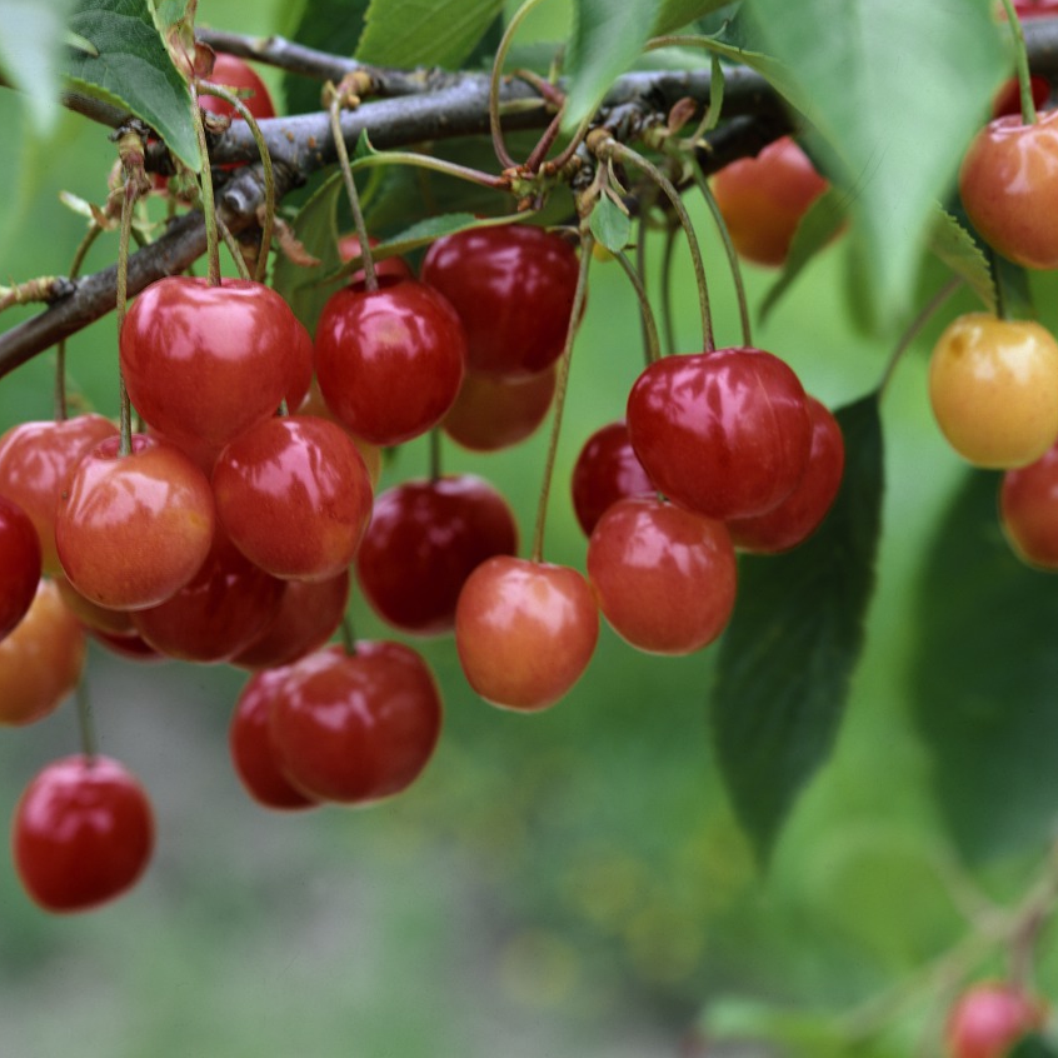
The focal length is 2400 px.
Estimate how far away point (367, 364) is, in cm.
25.7
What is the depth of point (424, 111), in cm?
28.1
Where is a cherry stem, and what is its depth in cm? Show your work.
Position in the image: (560, 397)
Opposite edges: (535, 562), (585, 228)
Apparent size = sqrt((585 - 535)^2 + (562 - 228)^2) = 338 px
Real size ≈ 3.7 cm
Depth = focal length * real size / apparent size = 2400 * 3.7 / 338 = 26.3 cm
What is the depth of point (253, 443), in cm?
25.4
